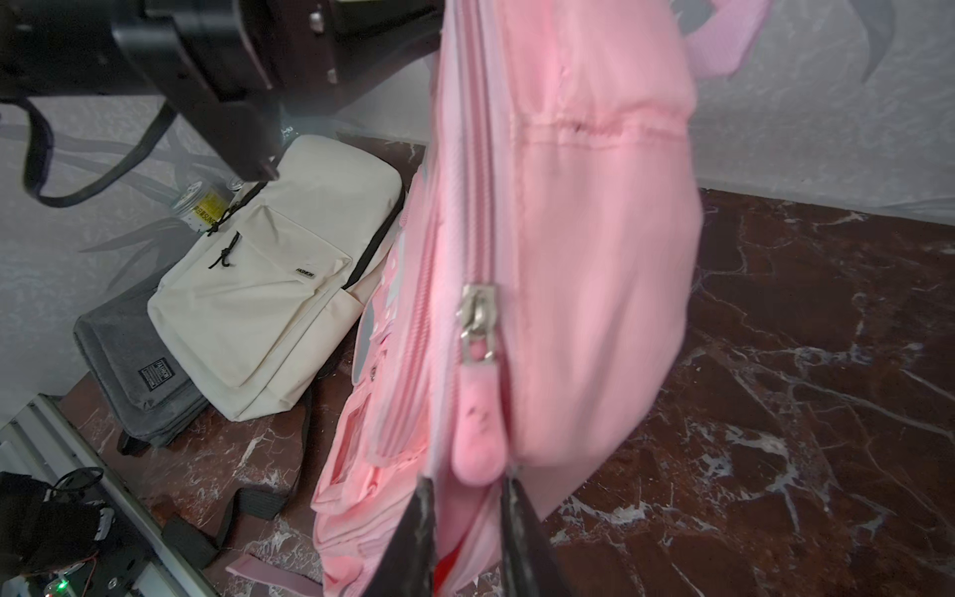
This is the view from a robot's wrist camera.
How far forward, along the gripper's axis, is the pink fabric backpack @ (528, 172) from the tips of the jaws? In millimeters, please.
25 mm
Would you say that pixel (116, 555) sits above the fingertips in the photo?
No
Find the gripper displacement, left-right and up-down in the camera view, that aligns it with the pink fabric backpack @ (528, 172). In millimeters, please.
Right: 15 mm and up: 77 mm
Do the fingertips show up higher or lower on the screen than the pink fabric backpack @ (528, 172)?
Lower
